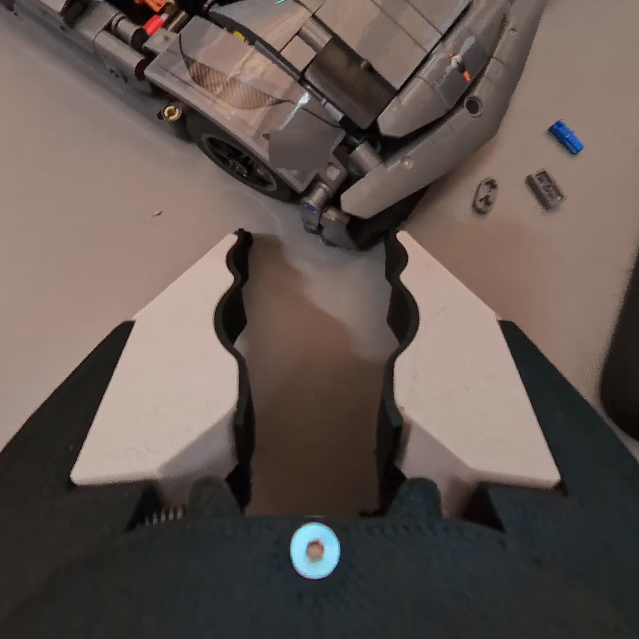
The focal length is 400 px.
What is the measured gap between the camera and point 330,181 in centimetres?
11.8

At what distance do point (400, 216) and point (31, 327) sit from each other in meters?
0.140

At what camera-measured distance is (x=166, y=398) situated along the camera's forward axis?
7.5 centimetres

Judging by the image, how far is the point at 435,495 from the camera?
0.061 m

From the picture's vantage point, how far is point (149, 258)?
149 millimetres

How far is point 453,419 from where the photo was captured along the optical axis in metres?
0.072

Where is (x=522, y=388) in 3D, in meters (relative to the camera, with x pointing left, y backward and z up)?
(-0.038, -0.077, -0.012)

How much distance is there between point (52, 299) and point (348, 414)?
0.116m

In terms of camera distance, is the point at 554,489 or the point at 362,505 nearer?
the point at 554,489

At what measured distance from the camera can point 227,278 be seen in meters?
0.104

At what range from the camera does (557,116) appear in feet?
0.538

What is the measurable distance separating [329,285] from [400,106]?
2.65 inches

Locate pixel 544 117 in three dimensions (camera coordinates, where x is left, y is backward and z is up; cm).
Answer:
(-9.7, -16.4, 8.8)

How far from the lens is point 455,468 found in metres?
0.066

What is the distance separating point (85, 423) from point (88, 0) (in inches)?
5.07

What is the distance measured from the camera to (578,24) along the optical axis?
169mm

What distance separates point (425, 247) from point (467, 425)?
98 mm

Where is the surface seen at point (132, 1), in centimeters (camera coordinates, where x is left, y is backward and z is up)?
(6.4, -12.4, 10.9)

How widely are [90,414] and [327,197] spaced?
0.278ft
